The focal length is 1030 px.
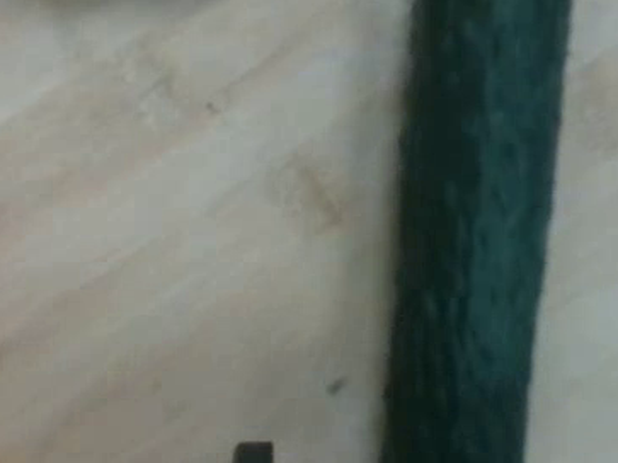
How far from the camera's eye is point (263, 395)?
10.24 inches

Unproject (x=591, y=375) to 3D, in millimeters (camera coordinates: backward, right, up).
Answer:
(-260, 72, -37)

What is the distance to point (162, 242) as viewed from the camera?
0.265 metres

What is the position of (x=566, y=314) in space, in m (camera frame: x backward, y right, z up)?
(-0.262, 0.066, -0.021)

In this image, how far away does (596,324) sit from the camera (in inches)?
10.29

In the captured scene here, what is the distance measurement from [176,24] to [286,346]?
0.090 metres

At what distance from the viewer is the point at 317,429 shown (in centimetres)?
25.9

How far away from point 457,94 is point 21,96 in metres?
0.112

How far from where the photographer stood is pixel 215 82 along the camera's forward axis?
0.273 m

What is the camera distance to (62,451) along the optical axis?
0.258 m

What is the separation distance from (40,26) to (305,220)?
0.282 feet

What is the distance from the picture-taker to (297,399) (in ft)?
0.853

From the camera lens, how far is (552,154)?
26.0 cm

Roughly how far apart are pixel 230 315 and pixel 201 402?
2.3 centimetres

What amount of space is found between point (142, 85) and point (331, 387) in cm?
9.3

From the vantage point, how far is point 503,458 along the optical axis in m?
0.247

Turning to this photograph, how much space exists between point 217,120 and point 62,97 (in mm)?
40

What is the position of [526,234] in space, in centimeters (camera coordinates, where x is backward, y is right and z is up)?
(-25.3, 5.4, -0.1)
